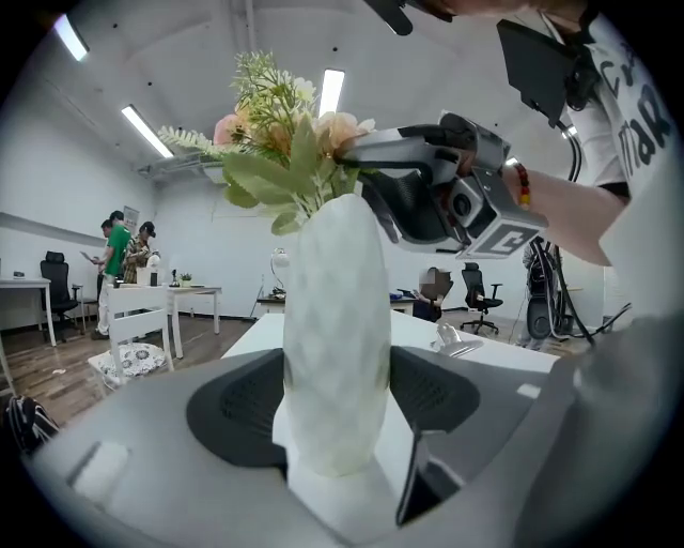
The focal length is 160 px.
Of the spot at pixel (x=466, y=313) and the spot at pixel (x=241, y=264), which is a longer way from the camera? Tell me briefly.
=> The spot at pixel (x=466, y=313) is the more distant one.
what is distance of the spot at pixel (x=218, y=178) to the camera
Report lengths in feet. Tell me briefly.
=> 8.3 ft or so.
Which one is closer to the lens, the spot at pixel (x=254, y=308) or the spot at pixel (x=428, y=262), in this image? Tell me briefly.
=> The spot at pixel (x=254, y=308) is the nearer one.
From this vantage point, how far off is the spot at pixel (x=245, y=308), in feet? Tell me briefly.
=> 9.5 ft or so.
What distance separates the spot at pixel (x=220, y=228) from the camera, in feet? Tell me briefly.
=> Depth: 9.3 ft.
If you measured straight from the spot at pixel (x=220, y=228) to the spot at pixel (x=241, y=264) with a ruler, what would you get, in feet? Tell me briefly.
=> Just about 3.0 ft.
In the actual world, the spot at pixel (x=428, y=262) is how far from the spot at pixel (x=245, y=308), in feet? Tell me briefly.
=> My estimate is 14.2 ft.
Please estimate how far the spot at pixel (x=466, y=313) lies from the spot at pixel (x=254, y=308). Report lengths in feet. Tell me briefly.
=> Around 16.1 ft.
